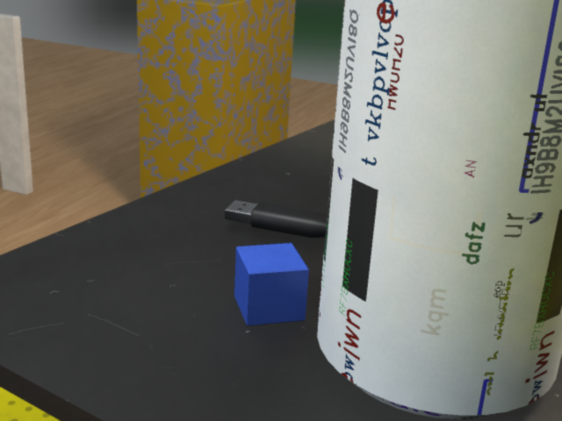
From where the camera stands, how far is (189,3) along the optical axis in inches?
97.79

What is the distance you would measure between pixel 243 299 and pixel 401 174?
0.290ft

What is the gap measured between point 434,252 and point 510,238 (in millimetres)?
18

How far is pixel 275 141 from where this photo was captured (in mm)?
3084

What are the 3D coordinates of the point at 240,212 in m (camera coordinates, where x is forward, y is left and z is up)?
(0.325, 0.017, -0.001)

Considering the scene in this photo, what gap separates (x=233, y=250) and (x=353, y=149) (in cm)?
11.7

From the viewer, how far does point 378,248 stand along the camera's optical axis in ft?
0.651

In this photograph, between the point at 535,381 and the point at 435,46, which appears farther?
the point at 535,381

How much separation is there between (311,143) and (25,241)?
2.319 m

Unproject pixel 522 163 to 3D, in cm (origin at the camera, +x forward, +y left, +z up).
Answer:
(17.9, -5.6, 1.1)

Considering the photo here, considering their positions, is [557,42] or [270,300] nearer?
[557,42]

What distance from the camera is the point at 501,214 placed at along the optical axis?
0.184m

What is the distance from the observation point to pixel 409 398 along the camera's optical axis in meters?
0.207

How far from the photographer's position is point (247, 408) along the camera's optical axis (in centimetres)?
21.4

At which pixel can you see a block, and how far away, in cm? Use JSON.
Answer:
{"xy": [270, 283], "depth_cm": 24.9}

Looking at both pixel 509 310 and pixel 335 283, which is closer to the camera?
pixel 509 310

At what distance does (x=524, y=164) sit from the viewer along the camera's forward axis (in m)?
0.179

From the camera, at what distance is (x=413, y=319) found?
0.199 m
